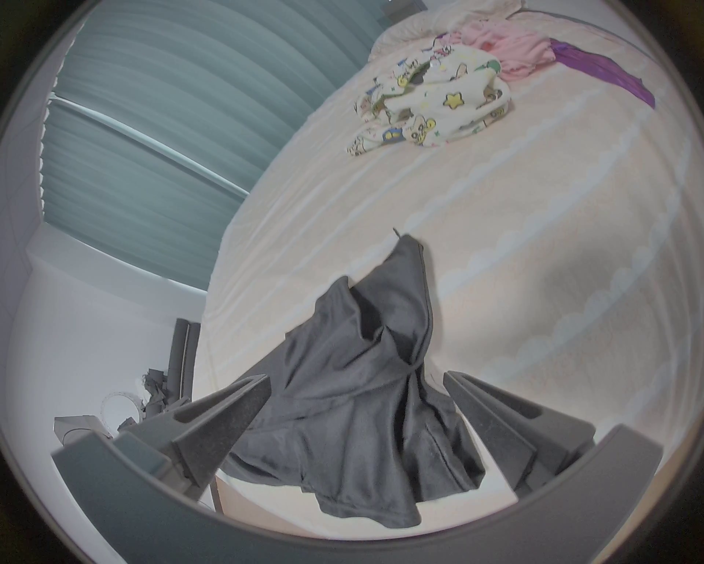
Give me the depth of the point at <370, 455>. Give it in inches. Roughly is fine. Estimated at 5 in.
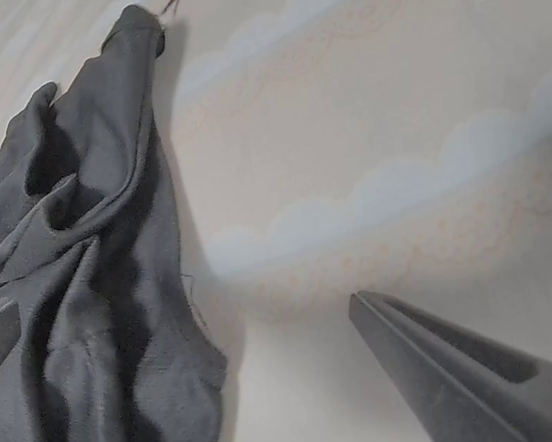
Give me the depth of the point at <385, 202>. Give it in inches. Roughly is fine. Estimated at 4 in.
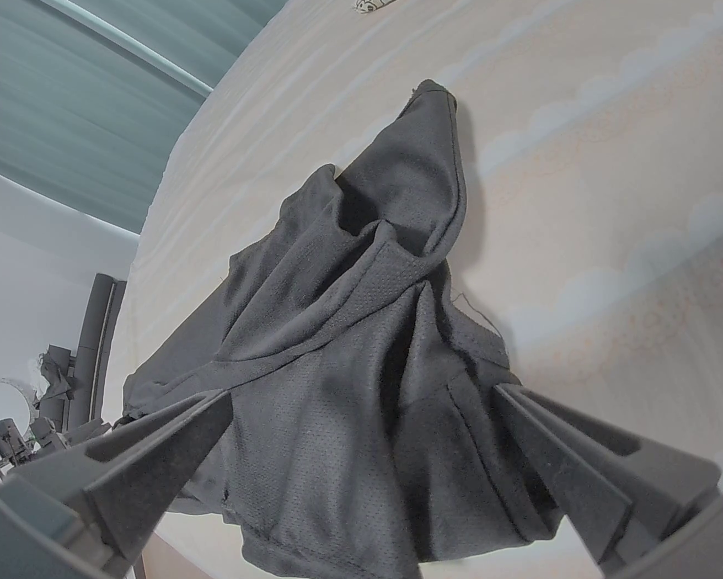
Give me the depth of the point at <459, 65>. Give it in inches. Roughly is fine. Estimated at 6 in.
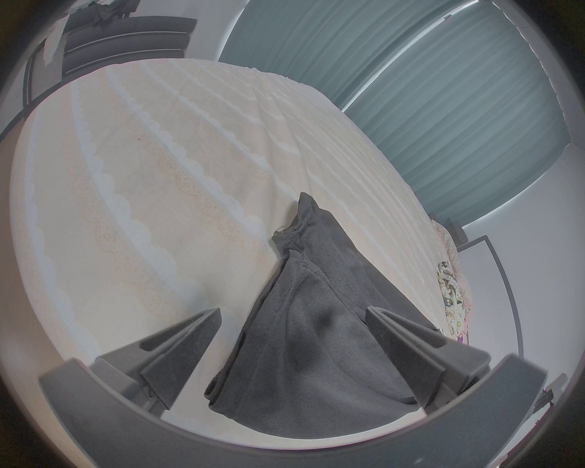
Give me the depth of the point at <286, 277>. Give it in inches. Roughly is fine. Estimated at 5 in.
